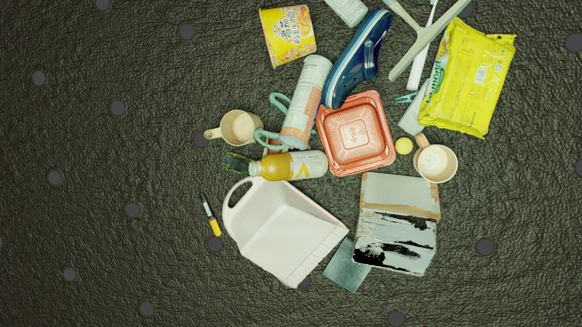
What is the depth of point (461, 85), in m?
0.888
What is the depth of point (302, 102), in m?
0.921
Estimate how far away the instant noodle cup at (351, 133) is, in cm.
98.3
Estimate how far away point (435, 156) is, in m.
0.903
